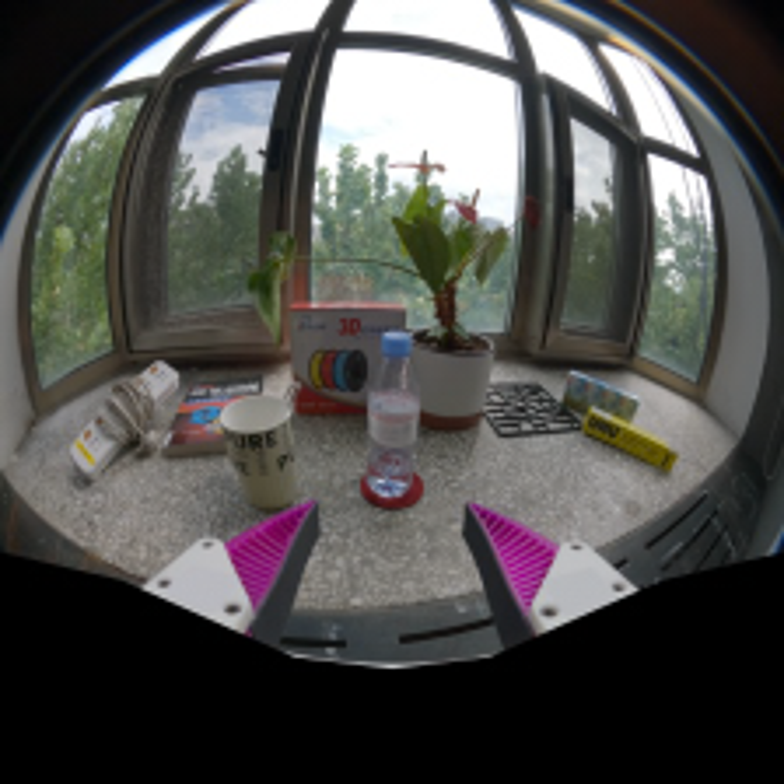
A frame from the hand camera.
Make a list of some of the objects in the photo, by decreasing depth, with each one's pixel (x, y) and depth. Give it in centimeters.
- black lattice trivet: [512, 407]; 66.2 cm
- small blue box: [582, 390]; 63.9 cm
- red cardboard box: [334, 344]; 54.0 cm
- yellow glue box: [600, 425]; 53.5 cm
- book: [194, 428]; 46.6 cm
- potted plant: [442, 239]; 41.8 cm
- red round coaster: [414, 491]; 41.0 cm
- clear plastic water bottle: [393, 397]; 33.9 cm
- white mug: [257, 428]; 30.4 cm

